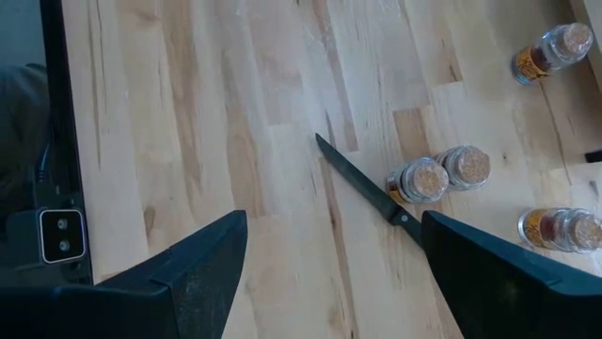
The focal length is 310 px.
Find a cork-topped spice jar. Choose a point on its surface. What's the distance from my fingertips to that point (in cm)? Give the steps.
Where the fingertips would meet: at (335, 222), depth ≈ 10.9 cm
Cork-topped spice jar: at (465, 160), depth ≈ 25.7 cm
Ahead = object depth − fingertip depth = 25.7 − 10.9 = 14.8 cm
Right of the fingertips ≈ 12.4 cm
Down from the fingertips ≈ -2.7 cm
Straight-line distance = √(ahead² + right² + down²) = √(14.8² + 12.4² + (-2.7)²) = 19.5 cm
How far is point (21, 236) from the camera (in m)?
0.23
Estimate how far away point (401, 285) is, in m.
0.30
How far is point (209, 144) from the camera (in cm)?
30.3
